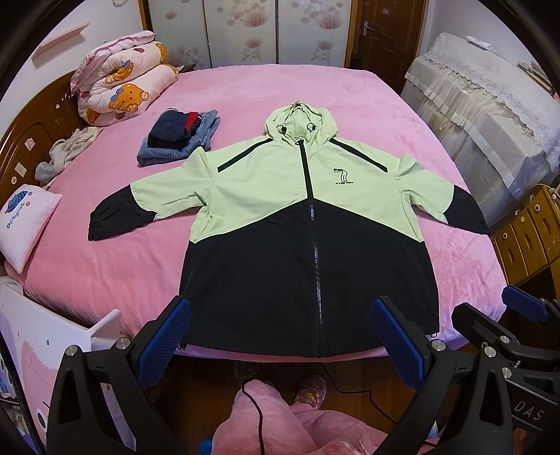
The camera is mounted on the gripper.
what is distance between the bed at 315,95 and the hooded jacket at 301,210 around 75.0 cm
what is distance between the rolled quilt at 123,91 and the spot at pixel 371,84 around 147.8 cm
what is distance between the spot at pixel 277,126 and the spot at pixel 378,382 around 109.6 cm
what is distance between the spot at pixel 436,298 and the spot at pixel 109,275 around 77.0 cm
